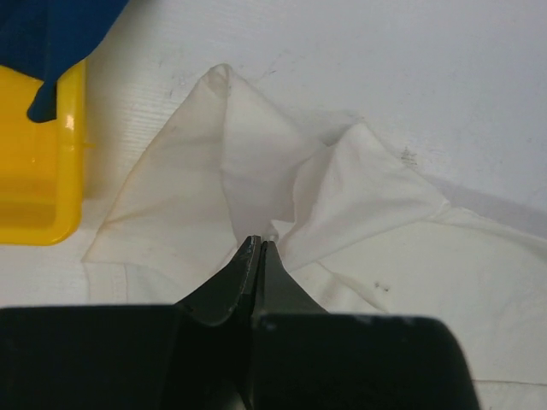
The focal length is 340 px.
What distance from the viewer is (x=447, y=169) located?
0.326 meters

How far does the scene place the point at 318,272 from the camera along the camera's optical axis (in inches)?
12.28

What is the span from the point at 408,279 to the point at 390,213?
126 millimetres

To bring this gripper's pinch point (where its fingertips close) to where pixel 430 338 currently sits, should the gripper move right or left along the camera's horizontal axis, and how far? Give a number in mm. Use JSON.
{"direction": "right", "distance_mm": 20}

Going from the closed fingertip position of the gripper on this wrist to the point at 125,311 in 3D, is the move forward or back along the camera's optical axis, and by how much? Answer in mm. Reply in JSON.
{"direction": "back", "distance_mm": 116}

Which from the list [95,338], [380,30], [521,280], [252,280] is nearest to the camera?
[95,338]

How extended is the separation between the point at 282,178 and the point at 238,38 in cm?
11.6

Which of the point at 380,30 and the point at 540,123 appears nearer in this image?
the point at 380,30

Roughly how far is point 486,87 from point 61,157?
36.5 cm

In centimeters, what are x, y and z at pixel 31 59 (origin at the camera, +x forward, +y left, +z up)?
(21.6, 15.6, 9.7)

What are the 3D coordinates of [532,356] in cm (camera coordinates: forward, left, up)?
(39.0, -30.7, -17.3)

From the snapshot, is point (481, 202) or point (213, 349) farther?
point (481, 202)

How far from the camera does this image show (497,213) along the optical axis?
34.7 centimetres

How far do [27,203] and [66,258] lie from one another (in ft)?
0.163

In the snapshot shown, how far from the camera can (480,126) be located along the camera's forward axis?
0.326 meters

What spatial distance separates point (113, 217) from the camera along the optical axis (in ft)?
0.873

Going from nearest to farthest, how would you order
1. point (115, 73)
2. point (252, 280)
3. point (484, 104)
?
point (252, 280), point (115, 73), point (484, 104)

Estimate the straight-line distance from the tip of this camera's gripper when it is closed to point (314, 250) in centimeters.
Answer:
9.5

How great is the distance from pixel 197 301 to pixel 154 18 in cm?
24.8

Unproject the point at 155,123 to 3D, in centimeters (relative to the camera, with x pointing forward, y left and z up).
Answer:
(26.3, 9.1, 6.7)

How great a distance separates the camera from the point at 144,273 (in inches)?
10.96

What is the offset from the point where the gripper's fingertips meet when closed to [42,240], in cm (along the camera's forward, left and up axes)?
(5.3, 13.5, -0.2)

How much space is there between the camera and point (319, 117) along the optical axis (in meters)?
0.290

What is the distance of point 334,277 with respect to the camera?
31.7 cm

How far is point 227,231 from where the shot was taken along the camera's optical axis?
289mm
